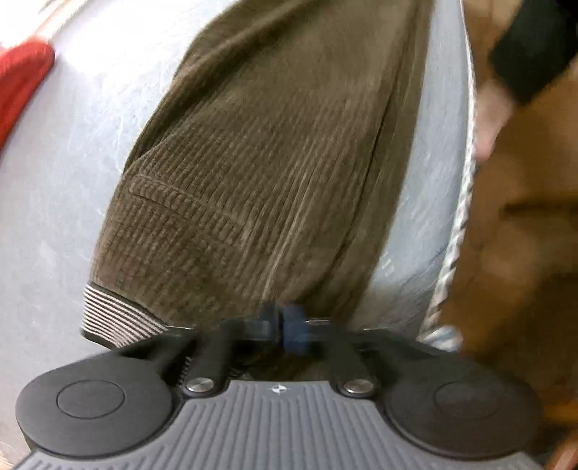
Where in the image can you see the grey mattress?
[65,180]

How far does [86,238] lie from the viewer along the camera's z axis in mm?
217

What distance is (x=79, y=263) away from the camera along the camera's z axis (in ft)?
0.702

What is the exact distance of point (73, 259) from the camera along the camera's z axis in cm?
21.6
